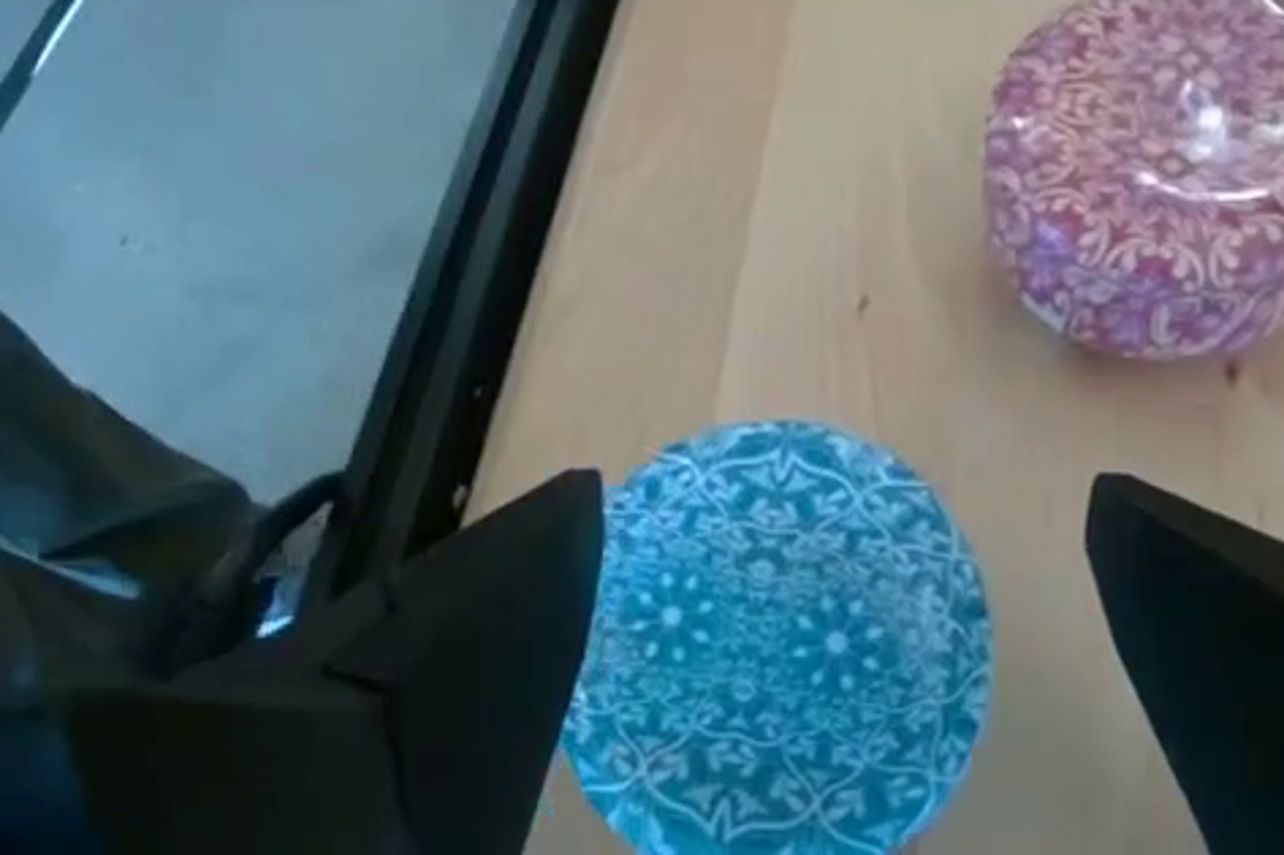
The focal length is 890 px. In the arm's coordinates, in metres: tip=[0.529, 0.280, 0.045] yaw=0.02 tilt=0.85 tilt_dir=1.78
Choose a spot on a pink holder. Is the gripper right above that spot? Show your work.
Pink holder: at (1193, 161)
Going straight down, the gripper lands at: (865, 532)
Offset right in the image ≈ 0.052 m
Offset up in the image ≈ 0.056 m
Image right, in the arm's axes = (cos(yaw), sin(yaw)) = (cos(0.02), sin(0.02)) = (1.000, 0.020)
Image up, in the arm's axes = (-sin(yaw), cos(yaw)) = (-0.020, 1.000)
Move = offset right × image right + offset up × image up = 0.052 × (1.000, 0.020) + 0.056 × (-0.020, 1.000) = (0.051, 0.057) m
Target = tip + move = (0.529, 0.280) + (0.051, 0.057) = (0.580, 0.337) m
Length of the move = √(0.051² + 0.057²) = 0.076 m
Lined up (within 0.02 m)? 0.076 ≥ 0.02, so no
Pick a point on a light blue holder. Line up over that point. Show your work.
Light blue holder: at (775, 631)
Going straight down, the gripper lands at: (865, 532)
Offset right in the image ≈ -0.013 m
Offset up in the image ≈ -0.012 m
Image right, in the arm's axes = (cos(yaw), sin(yaw)) = (cos(0.02), sin(0.02)) = (1.000, 0.020)
Image up, in the arm's axes = (-sin(yaw), cos(yaw)) = (-0.020, 1.000)
Move = offset right × image right + offset up × image up = -0.013 × (1.000, 0.020) + (-0.012) × (-0.020, 1.000) = (-0.013, -0.012) m
Target = tip + move = (0.529, 0.280) + (-0.013, -0.012) = (0.516, 0.268) m
Length of the move = √((-0.013)² + (-0.012)²) = 0.018 m
Lined up before moving (within 0.02 m)? 0.018 < 0.02, so yes
